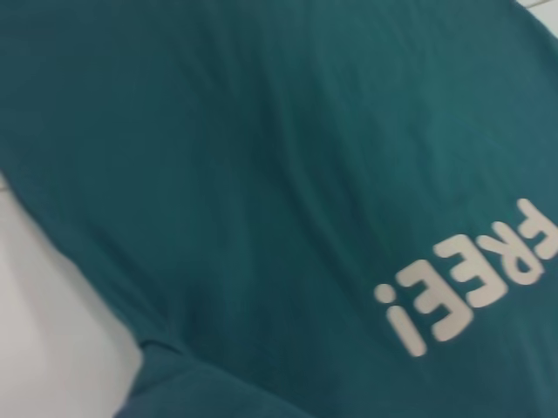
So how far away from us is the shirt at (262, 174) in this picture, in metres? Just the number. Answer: 0.384
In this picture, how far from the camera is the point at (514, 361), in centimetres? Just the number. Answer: 35.5
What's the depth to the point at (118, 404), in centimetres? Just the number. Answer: 29.4
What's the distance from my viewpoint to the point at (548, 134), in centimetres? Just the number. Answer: 46.5
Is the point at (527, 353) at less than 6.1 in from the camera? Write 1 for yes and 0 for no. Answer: 0
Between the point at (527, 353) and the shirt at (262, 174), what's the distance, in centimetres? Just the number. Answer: 21.8
